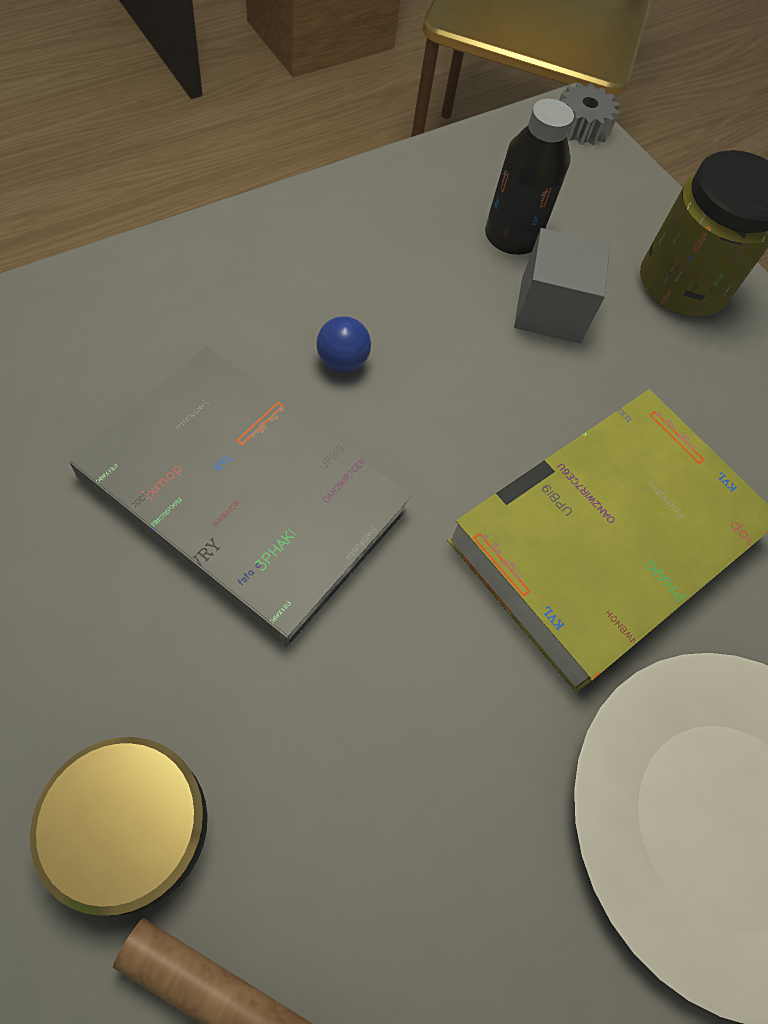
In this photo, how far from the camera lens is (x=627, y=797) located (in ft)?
1.483

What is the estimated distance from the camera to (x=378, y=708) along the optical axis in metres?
0.467

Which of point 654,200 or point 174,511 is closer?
point 174,511

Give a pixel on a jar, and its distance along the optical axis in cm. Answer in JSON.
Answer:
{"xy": [710, 235], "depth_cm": 56.4}

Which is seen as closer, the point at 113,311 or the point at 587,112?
the point at 113,311

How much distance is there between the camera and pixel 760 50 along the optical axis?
2.471 metres

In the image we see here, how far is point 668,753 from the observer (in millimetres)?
470

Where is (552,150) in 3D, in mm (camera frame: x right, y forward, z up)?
(124, 568, 265)

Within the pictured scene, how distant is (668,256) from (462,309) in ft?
0.539

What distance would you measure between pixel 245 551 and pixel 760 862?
1.160ft

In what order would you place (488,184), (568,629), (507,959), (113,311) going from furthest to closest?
(488,184), (113,311), (568,629), (507,959)

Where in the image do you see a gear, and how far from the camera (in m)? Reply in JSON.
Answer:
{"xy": [590, 113], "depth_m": 0.705}

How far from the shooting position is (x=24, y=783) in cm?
42.7

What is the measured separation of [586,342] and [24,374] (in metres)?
0.421

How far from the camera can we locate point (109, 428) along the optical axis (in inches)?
20.01

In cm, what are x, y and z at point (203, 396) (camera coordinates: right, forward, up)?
(-12.3, 52.7, 7.9)

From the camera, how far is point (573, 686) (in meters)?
0.485

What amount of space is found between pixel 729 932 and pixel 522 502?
271 millimetres

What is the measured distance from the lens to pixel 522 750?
0.465 metres
